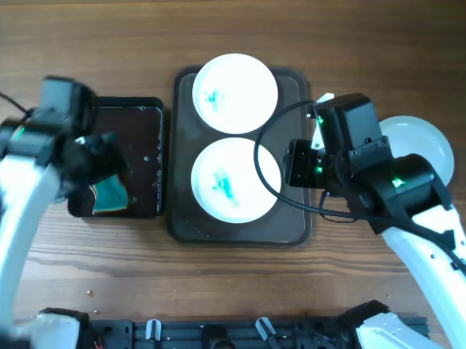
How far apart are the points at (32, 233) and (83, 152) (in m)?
0.163
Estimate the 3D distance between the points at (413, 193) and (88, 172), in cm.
41.7
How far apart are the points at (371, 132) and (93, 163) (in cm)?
37.8
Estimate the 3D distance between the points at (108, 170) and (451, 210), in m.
0.444
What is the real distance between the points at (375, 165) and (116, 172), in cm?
36.9
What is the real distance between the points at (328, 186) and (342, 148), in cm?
7.3
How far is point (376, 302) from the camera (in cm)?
71.5
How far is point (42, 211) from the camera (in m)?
0.487
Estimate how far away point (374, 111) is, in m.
0.495
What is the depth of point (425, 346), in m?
0.564
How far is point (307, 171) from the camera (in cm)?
62.5
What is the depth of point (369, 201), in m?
0.462
